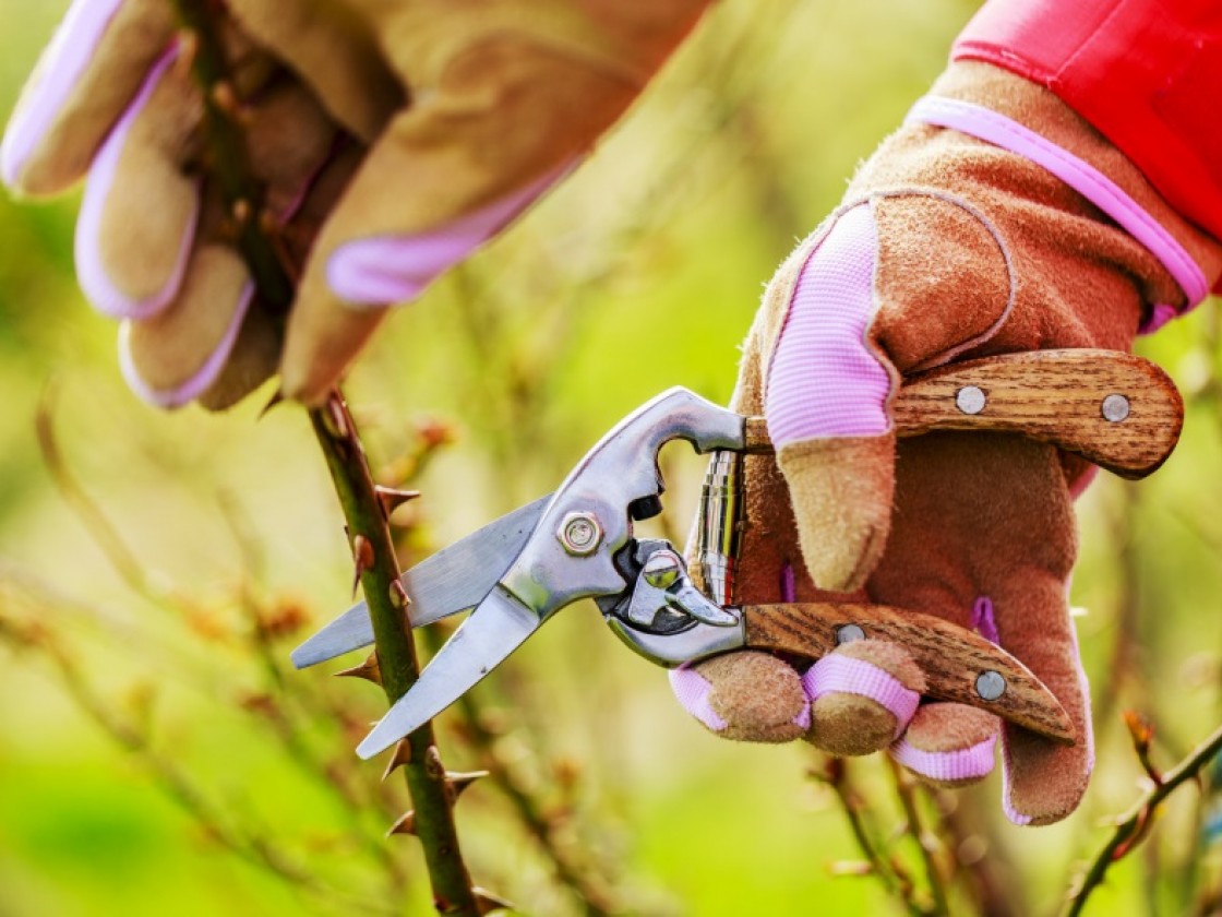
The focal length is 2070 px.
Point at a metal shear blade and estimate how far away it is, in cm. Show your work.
Position in the image: (535, 557)
Endpoints: (359, 749), (716, 405)
Size in pixels = √((716 - 359)² + (749 - 405)²) = 496 px
True size ≈ 11.1 cm
Distance = focal length · true size / size in pixels = 2070 · 11.1 / 496 = 46.3 cm
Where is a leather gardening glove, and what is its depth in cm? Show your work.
Position in the image: (947, 493)
Endpoints: (858, 751), (1020, 80)
Size in pixels = √((1020 - 858)² + (751 - 80)²) = 690 px
True size ≈ 15.2 cm
Distance = focal length · true size / size in pixels = 2070 · 15.2 / 690 = 45.6 cm
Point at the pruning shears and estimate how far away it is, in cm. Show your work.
Position in the image: (697, 602)
Endpoints: (292, 657), (1178, 427)
Size in pixels = √((1178 - 292)² + (657 - 427)²) = 915 px
True size ≈ 20.3 cm
Distance = focal length · true size / size in pixels = 2070 · 20.3 / 915 = 45.9 cm
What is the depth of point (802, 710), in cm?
44.1
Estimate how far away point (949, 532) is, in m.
0.471
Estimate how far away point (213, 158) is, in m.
0.399
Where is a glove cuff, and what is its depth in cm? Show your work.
Position in the image: (1080, 170)
Endpoints: (948, 70), (1213, 280)
Size in pixels = √((1213 - 948)² + (280 - 70)²) = 338 px
True size ≈ 7.7 cm
Distance = focal length · true size / size in pixels = 2070 · 7.7 / 338 = 47.2 cm
